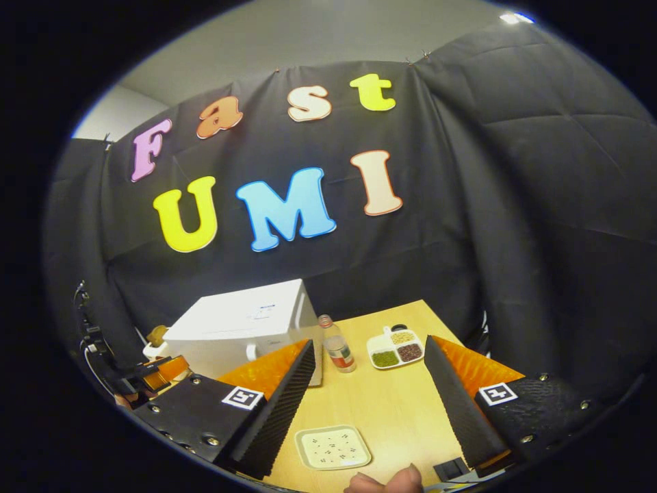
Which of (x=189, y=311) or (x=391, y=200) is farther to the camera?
(x=391, y=200)

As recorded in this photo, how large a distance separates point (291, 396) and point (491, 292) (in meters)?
0.768

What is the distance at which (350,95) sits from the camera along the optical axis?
0.724 metres

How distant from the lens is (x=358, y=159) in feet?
2.525

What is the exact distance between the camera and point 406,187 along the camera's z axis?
79.4 cm

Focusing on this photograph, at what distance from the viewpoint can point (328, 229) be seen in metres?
0.807

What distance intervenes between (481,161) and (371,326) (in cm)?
77.7

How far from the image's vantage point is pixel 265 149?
2.435 ft

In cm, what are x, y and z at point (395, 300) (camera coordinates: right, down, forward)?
(27.3, 25.5, 85.8)

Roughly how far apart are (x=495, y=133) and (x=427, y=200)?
0.419 m

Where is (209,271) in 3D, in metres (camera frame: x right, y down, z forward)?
(-0.492, 0.109, 0.797)

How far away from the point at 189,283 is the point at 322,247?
60.9 centimetres

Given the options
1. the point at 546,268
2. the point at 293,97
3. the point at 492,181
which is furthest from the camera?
the point at 293,97

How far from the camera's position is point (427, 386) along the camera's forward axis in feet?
1.228

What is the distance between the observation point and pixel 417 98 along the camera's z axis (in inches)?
28.41

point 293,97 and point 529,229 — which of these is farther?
point 293,97

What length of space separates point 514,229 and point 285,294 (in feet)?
2.423

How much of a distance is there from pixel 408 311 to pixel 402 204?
1.512 ft

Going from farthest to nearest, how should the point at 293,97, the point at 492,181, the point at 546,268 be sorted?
the point at 293,97 → the point at 492,181 → the point at 546,268

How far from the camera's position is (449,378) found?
0.079 meters

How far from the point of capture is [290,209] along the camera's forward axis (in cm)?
78.7

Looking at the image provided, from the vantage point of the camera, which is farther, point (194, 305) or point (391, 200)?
point (391, 200)

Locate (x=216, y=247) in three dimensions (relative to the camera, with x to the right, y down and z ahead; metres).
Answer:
(-0.443, 0.002, 0.786)
